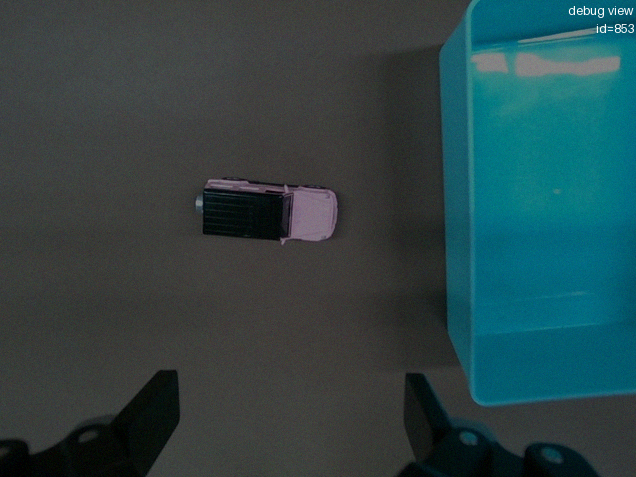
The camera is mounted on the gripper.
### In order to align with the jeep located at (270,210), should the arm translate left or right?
Left.

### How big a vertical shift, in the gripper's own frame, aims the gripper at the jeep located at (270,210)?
65 millimeters up.

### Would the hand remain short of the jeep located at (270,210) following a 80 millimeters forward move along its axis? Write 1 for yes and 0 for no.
1

